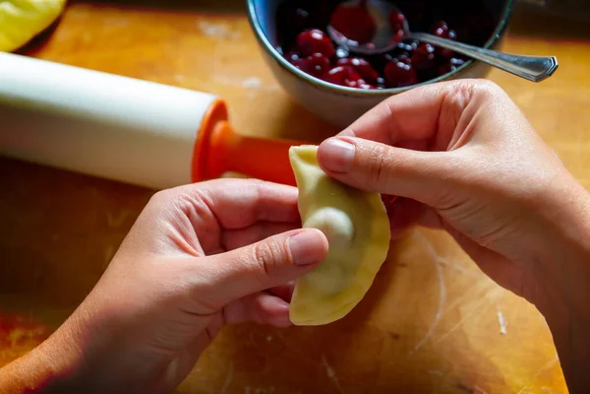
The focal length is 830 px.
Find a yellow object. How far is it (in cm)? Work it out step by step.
Position in the image: (344, 238)
Edge pixels: (315, 146), (338, 317)
Size in the image = √((338 − 315)² + (317 − 146)²) = 173 px
Physical size ≈ 8.8 cm
Distance from the camera = focal length × physical size / size in the image = 830 × 8.8 / 173 = 42.2 cm
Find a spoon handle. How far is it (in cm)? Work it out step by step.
Position in the image: (499, 58)
Edge pixels: (410, 34), (554, 72)
Size in the image = √((554 − 410)² + (72 − 34)²) = 149 px
Physical size ≈ 7.8 cm
Distance from the camera = focal length × physical size / size in the image = 830 × 7.8 / 149 = 43.4 cm
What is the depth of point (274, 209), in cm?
47.1
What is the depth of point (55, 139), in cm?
49.8
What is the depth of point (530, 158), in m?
0.405
